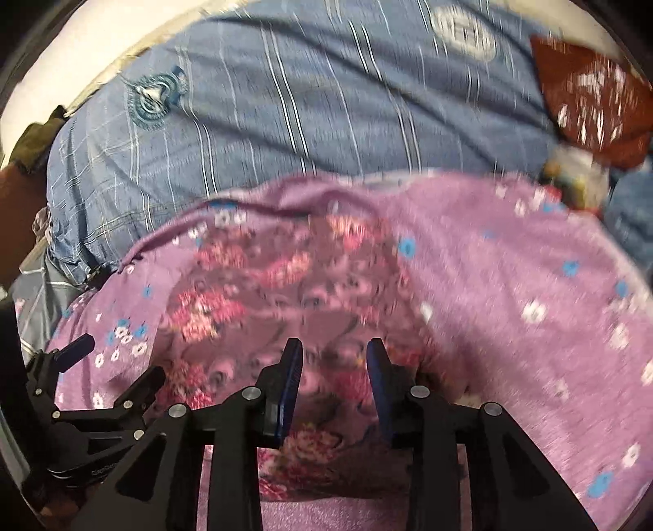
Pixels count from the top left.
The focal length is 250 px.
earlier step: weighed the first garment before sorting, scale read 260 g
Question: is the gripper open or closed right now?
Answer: The gripper is open, with a gap between its fingers.

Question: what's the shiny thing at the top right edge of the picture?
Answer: a reddish-brown plastic packet

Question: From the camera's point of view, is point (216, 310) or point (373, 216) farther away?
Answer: point (373, 216)

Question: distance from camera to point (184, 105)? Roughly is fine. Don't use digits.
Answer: two hundred seventy-four millimetres

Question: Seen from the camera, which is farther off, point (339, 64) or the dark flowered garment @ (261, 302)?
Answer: point (339, 64)

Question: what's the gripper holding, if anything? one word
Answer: nothing

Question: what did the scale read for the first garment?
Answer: The scale read 260 g for the first garment.

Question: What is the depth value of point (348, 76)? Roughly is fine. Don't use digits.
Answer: two hundred sixty-four millimetres

